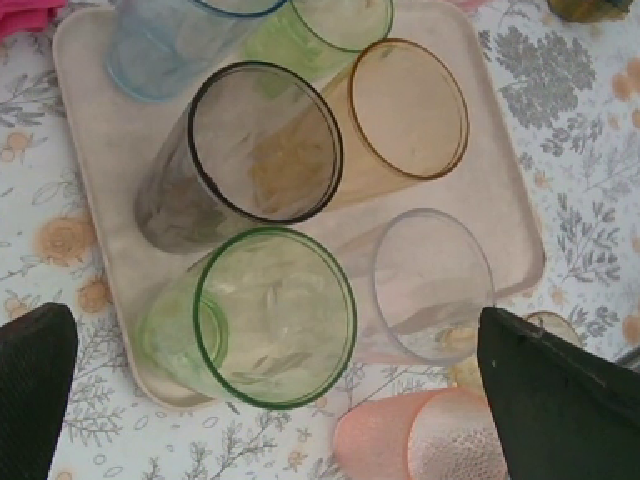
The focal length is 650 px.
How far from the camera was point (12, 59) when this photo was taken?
0.40 metres

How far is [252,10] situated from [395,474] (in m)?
0.27

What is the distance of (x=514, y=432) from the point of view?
0.422 feet

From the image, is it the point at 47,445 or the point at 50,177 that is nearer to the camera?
the point at 47,445

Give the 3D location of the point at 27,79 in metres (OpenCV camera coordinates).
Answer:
(-0.185, -0.102, 0.399)

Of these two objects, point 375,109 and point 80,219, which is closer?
point 375,109

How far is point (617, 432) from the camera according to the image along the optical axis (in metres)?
0.09

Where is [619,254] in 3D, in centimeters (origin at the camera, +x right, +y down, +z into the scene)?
(29.4, 1.4, 66.7)

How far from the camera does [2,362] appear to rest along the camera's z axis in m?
0.10

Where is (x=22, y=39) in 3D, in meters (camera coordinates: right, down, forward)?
(-0.191, -0.129, 0.402)

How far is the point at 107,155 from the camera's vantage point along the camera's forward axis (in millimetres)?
412

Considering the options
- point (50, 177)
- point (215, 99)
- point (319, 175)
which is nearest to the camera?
point (215, 99)

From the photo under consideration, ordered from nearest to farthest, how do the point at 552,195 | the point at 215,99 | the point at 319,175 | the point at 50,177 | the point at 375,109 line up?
the point at 215,99, the point at 319,175, the point at 375,109, the point at 50,177, the point at 552,195

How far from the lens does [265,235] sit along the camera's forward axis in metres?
0.30

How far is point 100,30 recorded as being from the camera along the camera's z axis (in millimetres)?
424

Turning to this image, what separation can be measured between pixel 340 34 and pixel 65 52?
18.1 cm

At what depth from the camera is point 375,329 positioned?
0.33 metres

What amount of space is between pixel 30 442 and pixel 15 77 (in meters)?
0.34

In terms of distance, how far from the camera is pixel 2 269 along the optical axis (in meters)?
0.37

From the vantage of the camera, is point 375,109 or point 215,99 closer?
point 215,99

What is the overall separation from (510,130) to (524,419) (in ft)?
1.75

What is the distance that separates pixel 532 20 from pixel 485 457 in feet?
1.51

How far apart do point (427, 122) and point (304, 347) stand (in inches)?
5.88
